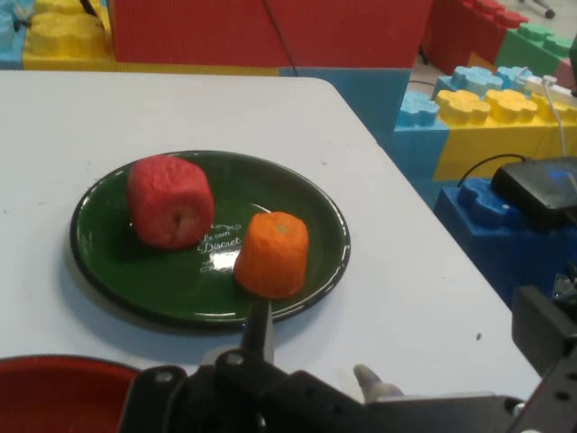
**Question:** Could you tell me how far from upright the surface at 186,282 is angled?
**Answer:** 87 deg

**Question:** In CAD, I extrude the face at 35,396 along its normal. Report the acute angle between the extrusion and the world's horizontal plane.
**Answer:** 44 deg

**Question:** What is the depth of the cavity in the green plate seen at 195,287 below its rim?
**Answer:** 3 cm

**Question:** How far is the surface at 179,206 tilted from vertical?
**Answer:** 2 deg

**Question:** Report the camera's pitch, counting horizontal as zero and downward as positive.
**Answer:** 36 deg

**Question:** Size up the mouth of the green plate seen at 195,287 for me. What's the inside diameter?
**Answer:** 21 cm

